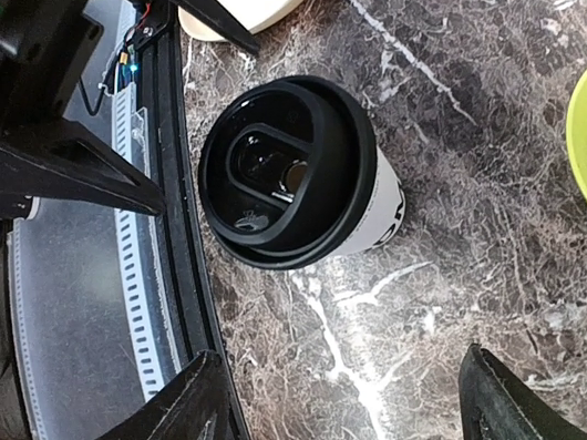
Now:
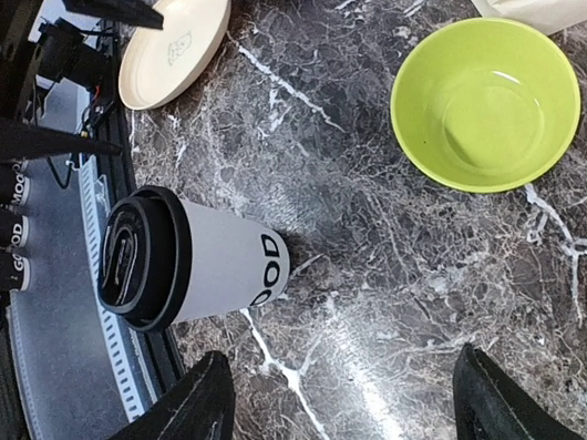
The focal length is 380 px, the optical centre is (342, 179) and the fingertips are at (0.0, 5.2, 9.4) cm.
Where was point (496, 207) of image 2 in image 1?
out of view
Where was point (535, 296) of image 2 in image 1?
out of view
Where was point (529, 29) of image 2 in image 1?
out of view
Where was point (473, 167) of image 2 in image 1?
out of view
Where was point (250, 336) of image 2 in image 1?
[321, 337]
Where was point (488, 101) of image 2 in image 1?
out of view
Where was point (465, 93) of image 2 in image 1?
out of view
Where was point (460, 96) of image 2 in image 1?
out of view
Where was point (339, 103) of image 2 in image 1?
[472, 89]
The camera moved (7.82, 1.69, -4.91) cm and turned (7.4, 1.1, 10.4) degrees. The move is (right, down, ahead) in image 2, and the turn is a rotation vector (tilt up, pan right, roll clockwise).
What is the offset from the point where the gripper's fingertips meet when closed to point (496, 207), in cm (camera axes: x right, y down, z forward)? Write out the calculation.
Match in image 1: out of view, so can't triangulate
Depth by eye ≈ 23.4 cm
Right of the camera ≈ 10.0 cm
Down from the camera ≈ 1.9 cm
From the fingertips = (right, down, depth) - fingertips = (10.0, 1.9, 23.4) - (0.0, 5.2, 9.4) = (10.0, -3.3, 14.0) cm
Is that point where the fingertips would close? no
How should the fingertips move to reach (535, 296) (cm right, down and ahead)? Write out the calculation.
Match in image 1: out of view, so can't triangulate
Depth by eye ≈ 20.8 cm
Right of the camera ≈ 12.0 cm
Down from the camera ≈ 7.3 cm
From the fingertips = (right, down, depth) - fingertips = (12.0, 7.3, 20.8) - (0.0, 5.2, 9.4) = (12.0, 2.1, 11.4) cm
Is that point where the fingertips would close? no
